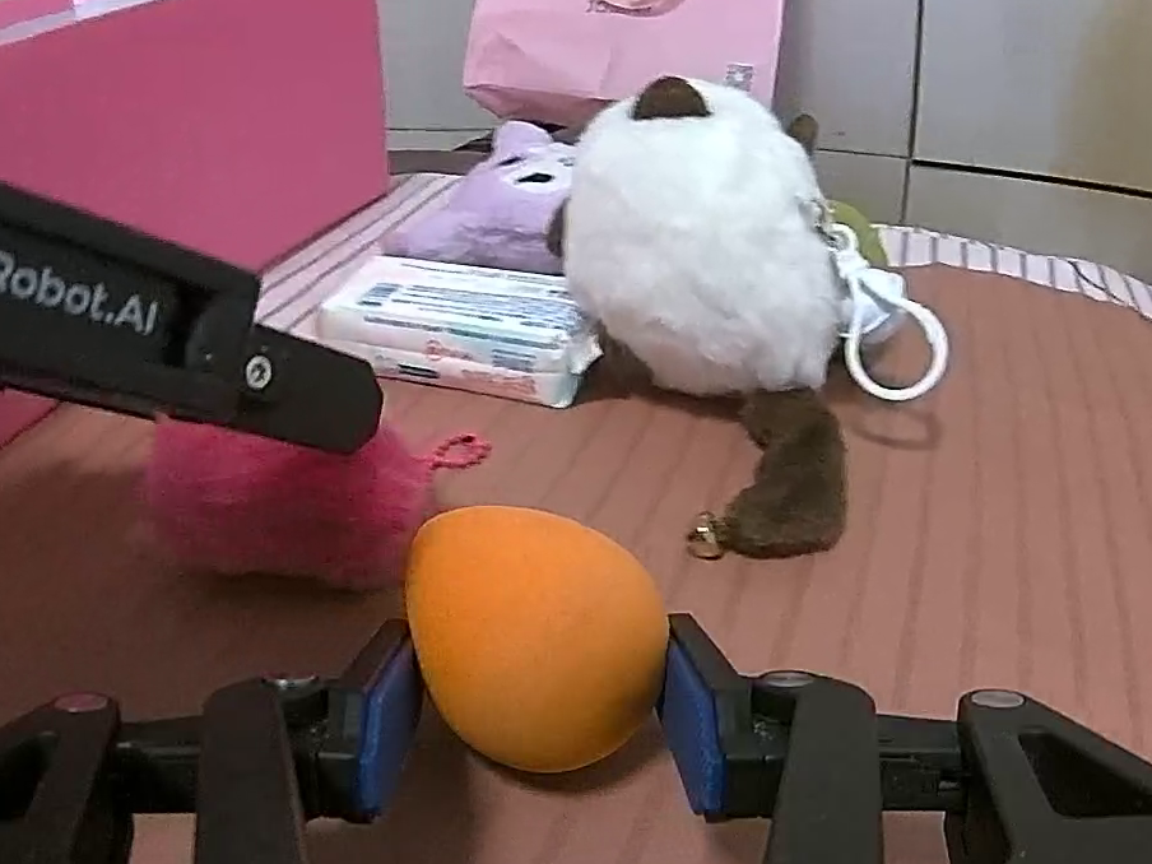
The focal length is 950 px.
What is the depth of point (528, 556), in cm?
12.6
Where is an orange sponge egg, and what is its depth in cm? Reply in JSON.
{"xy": [535, 636], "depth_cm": 12.1}
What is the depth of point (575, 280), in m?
0.239
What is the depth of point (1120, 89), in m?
0.851
